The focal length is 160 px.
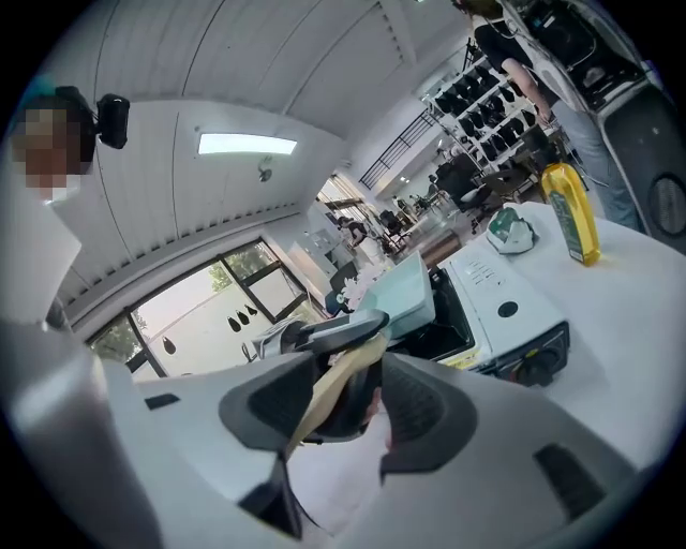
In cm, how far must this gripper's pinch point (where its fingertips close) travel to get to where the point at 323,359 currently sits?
6.8

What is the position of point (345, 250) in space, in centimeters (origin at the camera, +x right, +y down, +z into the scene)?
(-2.4, -49.3, 321.9)

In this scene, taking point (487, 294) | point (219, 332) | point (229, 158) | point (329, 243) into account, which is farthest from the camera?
point (329, 243)

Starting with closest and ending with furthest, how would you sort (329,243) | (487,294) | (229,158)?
1. (487,294)
2. (229,158)
3. (329,243)

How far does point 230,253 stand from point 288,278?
122.2cm

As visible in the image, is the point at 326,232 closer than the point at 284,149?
No

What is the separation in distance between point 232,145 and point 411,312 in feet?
6.576

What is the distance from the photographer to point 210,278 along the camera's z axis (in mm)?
2227

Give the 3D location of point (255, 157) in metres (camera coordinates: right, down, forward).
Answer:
(-1.284, -1.659, 1.795)

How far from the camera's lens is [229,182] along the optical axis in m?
1.826

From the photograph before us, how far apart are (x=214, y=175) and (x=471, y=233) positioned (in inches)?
149.60

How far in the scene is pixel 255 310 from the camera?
246.8 centimetres

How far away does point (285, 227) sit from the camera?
3378 mm

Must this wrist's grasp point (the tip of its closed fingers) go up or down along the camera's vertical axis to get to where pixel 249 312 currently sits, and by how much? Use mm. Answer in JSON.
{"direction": "down", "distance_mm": 567}

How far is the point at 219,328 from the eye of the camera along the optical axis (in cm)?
197.8

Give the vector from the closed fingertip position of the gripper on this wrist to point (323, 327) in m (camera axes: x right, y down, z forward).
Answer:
(-0.020, 0.007, 0.070)

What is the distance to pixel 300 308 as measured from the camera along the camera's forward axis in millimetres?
3051

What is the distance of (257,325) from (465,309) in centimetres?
281.9

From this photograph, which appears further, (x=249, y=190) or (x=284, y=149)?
(x=249, y=190)

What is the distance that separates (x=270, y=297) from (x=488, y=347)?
306.2 cm

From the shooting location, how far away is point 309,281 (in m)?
3.062

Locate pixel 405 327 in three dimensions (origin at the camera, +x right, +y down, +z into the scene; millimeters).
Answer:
(77, 69, 199)

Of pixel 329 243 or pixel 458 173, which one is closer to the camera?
pixel 458 173

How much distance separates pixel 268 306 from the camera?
2.651m

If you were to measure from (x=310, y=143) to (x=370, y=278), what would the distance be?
3.008 metres

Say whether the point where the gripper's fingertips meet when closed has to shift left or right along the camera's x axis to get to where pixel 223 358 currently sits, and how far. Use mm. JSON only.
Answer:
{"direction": "left", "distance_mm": 1747}

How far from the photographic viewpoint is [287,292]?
304.4cm
